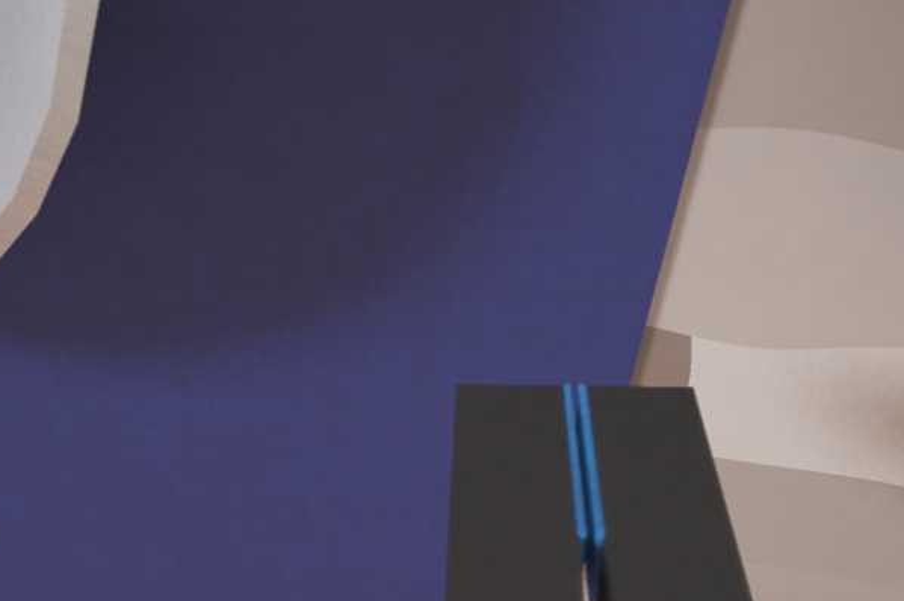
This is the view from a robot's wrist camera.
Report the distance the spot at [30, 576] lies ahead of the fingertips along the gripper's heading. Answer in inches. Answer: 2.8 inches
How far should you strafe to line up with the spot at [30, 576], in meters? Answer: 0.126 meters to the left
